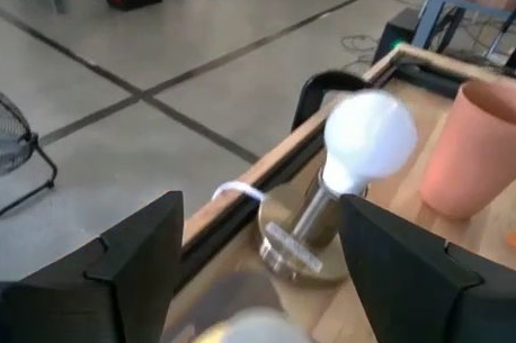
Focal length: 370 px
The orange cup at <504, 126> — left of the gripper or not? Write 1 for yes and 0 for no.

0

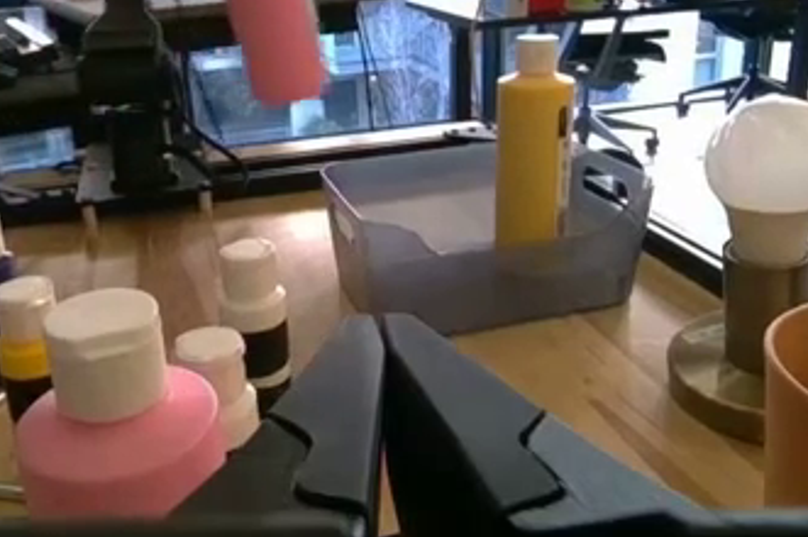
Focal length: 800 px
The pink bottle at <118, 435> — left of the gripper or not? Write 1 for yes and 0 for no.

1

